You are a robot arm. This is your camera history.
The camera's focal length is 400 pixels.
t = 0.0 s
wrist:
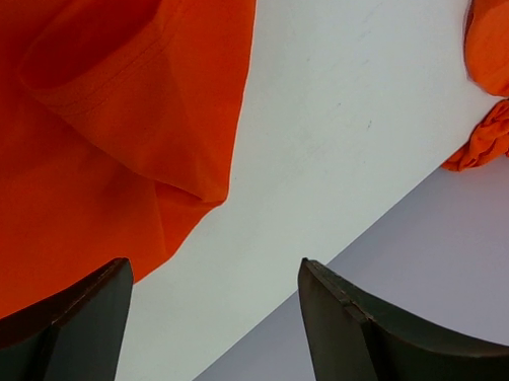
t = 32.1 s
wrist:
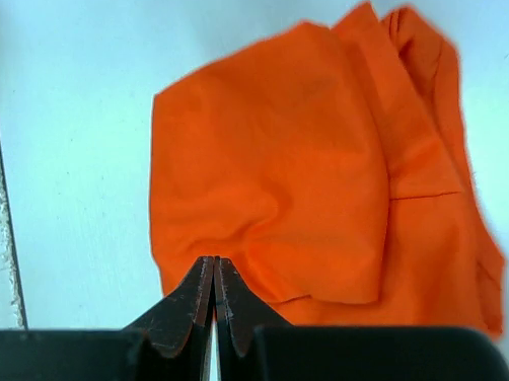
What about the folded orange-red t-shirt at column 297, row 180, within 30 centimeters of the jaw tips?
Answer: Yep.
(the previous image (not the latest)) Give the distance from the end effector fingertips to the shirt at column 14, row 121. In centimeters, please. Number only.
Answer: 9.0
